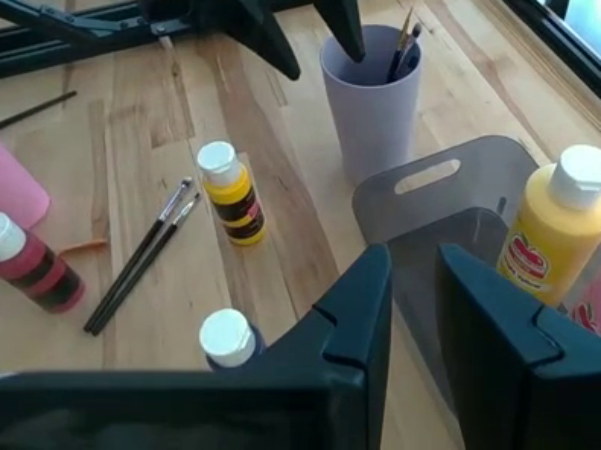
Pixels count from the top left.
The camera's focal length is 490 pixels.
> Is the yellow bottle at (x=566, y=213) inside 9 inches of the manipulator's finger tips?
yes
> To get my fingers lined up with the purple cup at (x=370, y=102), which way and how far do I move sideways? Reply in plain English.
The TCP must translate sideways to align with the purple cup at (x=370, y=102), by 0.012 meters to the left.
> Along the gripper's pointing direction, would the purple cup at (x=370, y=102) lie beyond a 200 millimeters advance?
yes
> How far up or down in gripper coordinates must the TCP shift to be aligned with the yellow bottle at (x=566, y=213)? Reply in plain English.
The TCP, moving up or down in the gripper's frame to center on the yellow bottle at (x=566, y=213), needs to go 0.052 meters down.
